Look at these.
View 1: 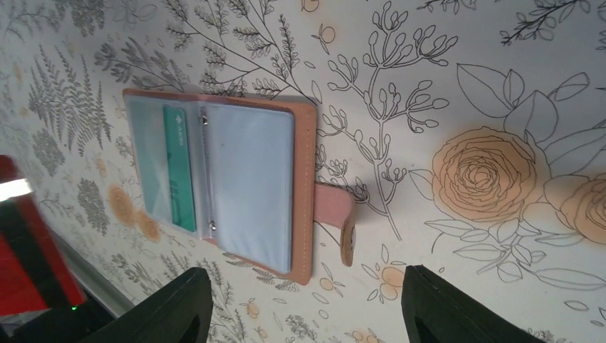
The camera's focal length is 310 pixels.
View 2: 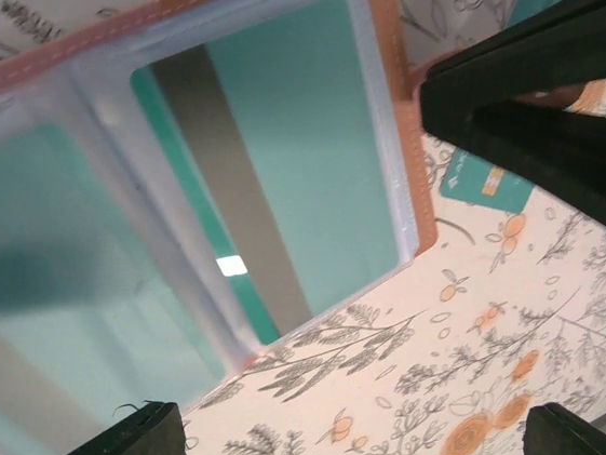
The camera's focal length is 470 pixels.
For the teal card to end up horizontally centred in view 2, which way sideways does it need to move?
left
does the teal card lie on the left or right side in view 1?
left
